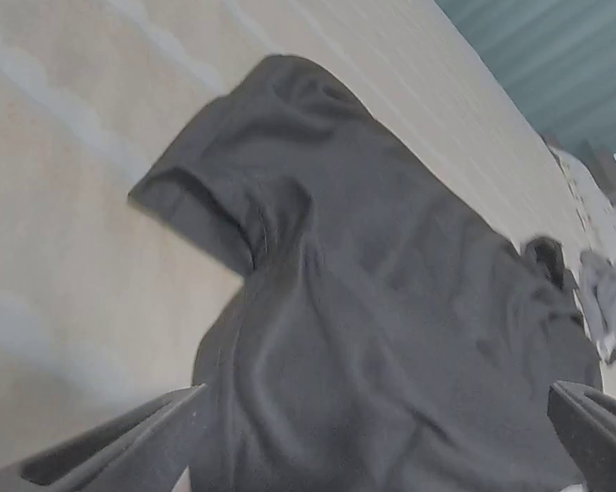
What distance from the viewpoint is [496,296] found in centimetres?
29.5

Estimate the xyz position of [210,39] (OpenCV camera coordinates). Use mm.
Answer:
(-63, -122, 203)

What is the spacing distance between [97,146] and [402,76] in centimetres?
36.0

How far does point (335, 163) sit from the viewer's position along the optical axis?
0.220m

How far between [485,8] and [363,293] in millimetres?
1592

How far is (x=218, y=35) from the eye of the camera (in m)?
0.209

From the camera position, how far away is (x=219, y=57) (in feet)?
0.663

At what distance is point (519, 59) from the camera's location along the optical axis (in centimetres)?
133.9

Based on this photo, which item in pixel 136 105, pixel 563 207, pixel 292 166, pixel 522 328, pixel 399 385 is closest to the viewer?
pixel 136 105

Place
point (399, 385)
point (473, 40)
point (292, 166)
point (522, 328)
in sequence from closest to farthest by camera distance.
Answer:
point (399, 385), point (292, 166), point (522, 328), point (473, 40)

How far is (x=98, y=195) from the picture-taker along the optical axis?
13.2 cm

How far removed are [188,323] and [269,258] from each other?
0.152 feet

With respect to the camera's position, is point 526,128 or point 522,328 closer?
point 522,328

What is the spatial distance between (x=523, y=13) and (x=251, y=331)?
169.8 cm

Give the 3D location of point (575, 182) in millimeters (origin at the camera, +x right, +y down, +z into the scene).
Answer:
(1016, -231, 1169)

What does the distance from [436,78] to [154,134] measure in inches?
19.23

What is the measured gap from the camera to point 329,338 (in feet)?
0.545

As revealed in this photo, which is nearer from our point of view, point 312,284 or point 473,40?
point 312,284

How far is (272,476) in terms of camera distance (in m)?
0.123

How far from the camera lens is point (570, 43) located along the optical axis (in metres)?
1.206

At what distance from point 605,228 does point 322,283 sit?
4.135ft

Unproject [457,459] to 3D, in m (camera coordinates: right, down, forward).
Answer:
(0.079, 0.122, 0.180)

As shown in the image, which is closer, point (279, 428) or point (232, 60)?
point (279, 428)
